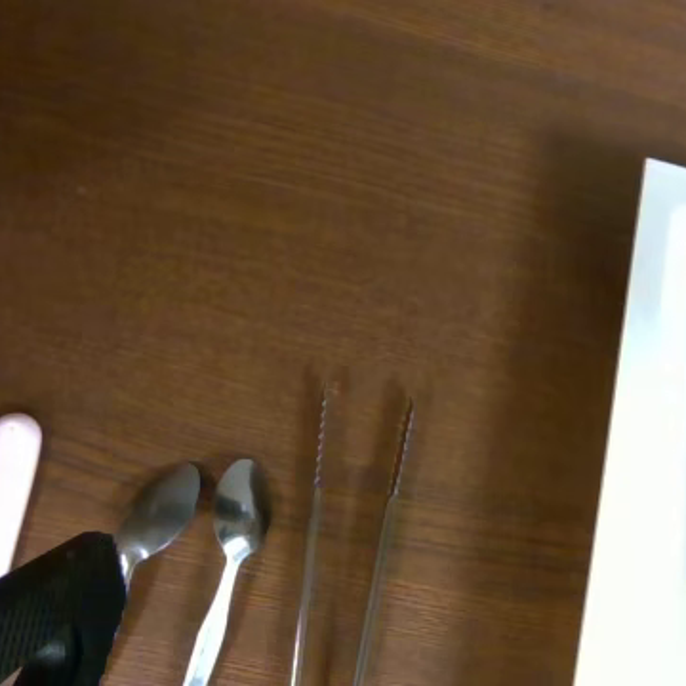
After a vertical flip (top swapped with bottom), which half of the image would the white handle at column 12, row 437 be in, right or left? left
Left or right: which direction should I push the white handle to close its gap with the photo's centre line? right
